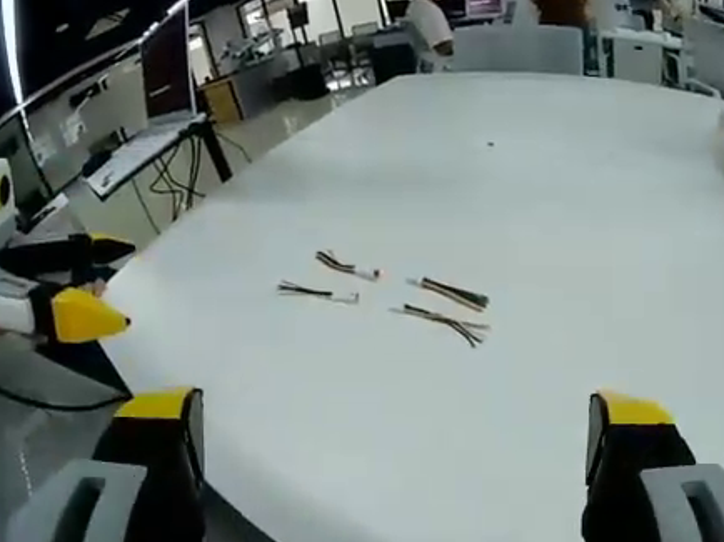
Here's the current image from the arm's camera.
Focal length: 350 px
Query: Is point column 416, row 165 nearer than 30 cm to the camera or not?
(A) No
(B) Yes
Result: (A) No
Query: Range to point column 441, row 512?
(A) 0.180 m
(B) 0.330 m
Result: (A) 0.180 m
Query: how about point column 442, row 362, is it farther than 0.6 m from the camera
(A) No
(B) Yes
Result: (A) No
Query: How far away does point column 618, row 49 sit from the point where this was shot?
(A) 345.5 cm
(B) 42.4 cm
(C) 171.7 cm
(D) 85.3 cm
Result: (C) 171.7 cm
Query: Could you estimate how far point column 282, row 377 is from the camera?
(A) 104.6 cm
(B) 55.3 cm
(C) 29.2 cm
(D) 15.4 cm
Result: (C) 29.2 cm
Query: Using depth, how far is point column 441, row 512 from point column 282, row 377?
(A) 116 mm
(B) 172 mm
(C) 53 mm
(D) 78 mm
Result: (B) 172 mm
